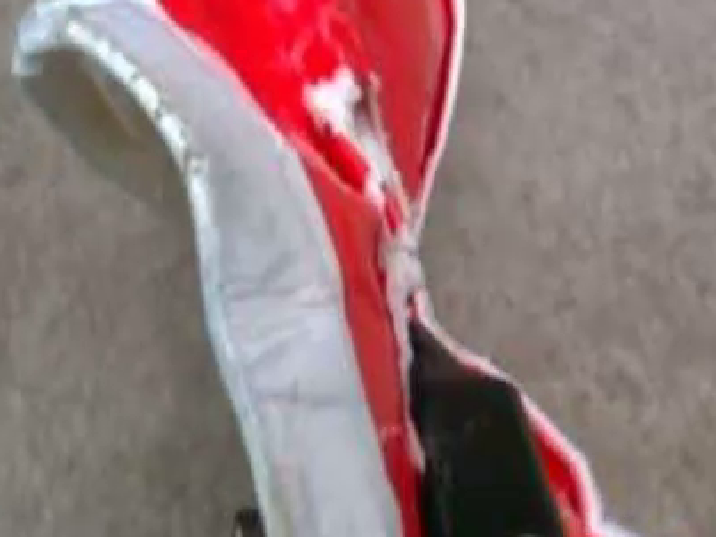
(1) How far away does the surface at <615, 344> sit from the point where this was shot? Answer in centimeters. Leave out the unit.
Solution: 16.4
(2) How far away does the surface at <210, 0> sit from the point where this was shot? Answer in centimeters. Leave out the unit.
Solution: 11.8
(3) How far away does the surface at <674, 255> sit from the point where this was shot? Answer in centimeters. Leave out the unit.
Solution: 17.6
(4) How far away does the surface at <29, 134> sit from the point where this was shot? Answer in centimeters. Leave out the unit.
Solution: 17.9
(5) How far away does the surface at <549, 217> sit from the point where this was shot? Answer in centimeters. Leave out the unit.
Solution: 17.8
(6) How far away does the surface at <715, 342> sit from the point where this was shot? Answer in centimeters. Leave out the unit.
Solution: 16.6
